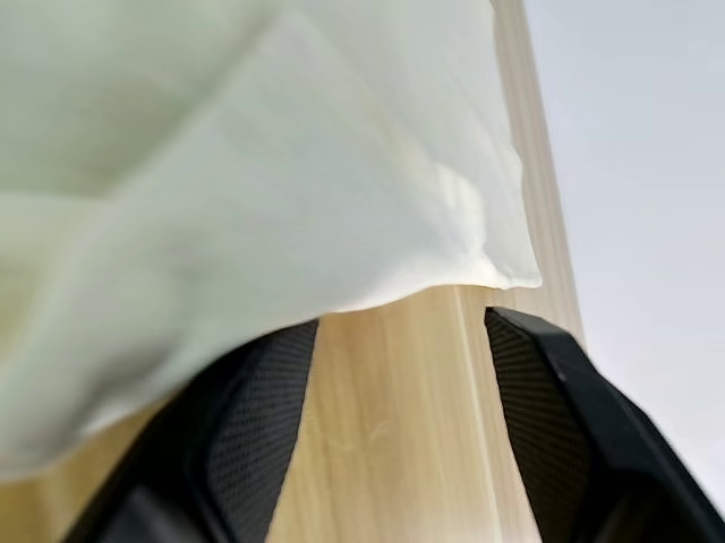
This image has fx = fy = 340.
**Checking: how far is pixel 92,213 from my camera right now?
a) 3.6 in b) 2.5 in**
a

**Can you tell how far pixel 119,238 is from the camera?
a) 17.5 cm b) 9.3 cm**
b

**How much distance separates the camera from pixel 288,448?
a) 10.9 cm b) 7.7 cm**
b

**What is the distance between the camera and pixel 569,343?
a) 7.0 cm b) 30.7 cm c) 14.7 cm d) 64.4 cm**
a

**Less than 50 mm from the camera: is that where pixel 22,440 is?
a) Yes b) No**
b

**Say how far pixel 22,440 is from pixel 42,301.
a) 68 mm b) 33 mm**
b

